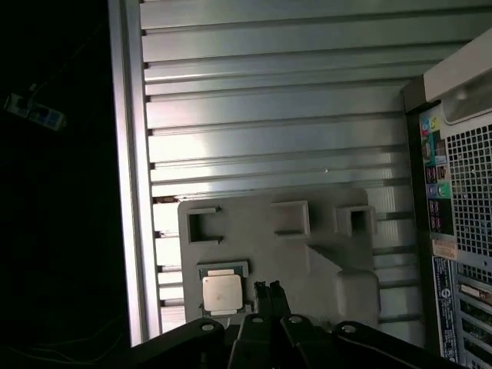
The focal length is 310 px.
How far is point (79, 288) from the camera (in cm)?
115.6
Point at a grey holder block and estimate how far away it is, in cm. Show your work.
Position in the image: (352, 219)
Endpoints: (334, 222), (375, 219)
Size in the image = √((375 − 334)² + (222 − 219)²) = 41 px
Actual size ≈ 4.6 cm
Depth = focal length × actual size / size in the image = 310 × 4.6 / 41 = 34.8 cm
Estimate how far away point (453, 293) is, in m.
0.332
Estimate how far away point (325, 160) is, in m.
0.354
